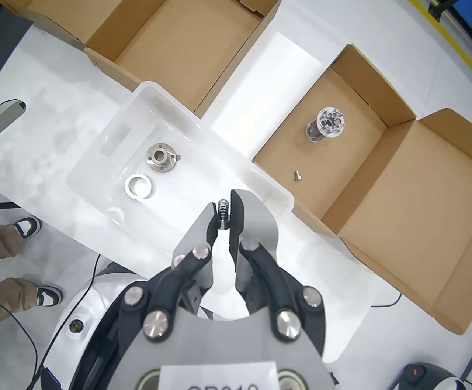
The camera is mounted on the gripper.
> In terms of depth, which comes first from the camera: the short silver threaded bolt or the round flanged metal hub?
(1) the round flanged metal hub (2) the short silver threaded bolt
2
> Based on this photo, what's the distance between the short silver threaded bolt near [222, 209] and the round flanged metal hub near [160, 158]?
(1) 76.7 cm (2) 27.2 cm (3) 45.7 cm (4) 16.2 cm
2
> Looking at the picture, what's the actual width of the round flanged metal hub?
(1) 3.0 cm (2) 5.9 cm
2
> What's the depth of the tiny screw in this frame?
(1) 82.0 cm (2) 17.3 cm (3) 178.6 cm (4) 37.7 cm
4
